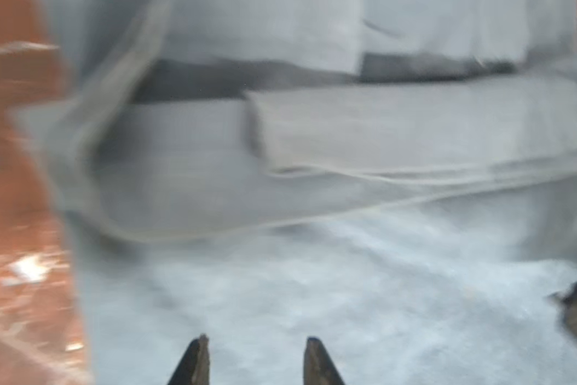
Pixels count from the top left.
side offset from the jaws to the grey cloth seen at (x=431, y=281): 7 centimetres right
the grey cloth seen at (x=431, y=281) forward offset from the fingertips along the gripper's pointing direction: 5 centimetres
